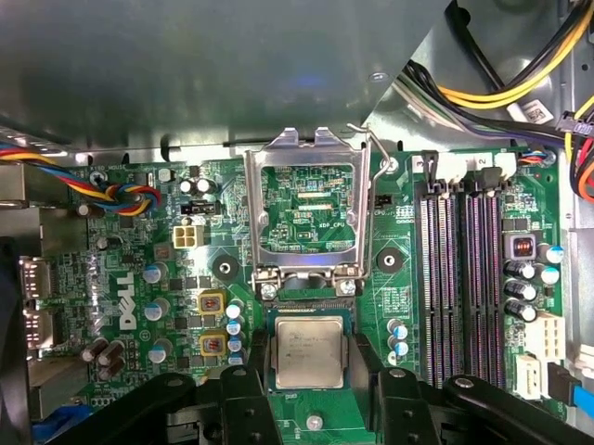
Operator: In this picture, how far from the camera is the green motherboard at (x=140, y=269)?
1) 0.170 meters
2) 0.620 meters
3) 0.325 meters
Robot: 1)
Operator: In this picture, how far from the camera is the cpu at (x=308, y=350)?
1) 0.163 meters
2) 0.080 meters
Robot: 1)
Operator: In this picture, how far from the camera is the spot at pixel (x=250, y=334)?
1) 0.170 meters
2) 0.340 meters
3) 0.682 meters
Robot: 1)
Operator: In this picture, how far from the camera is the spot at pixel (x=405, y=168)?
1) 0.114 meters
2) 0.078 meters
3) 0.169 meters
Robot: 3)
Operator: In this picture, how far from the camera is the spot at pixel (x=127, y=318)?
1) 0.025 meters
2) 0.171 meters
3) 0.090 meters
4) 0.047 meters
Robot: 2)
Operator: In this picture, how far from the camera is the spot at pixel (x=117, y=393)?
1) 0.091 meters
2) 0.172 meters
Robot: 2)
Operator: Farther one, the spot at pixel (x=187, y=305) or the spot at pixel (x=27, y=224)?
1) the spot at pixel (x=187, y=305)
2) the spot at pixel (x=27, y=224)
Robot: 1)
